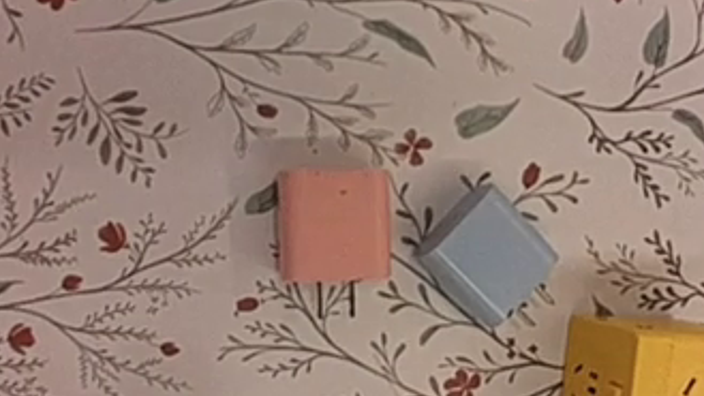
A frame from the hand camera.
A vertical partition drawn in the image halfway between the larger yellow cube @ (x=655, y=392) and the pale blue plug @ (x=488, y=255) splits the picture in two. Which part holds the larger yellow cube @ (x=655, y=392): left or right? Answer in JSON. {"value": "right"}
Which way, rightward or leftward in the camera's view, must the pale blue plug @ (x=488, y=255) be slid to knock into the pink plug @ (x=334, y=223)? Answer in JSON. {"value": "leftward"}
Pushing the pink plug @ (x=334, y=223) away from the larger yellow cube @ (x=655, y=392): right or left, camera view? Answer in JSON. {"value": "left"}
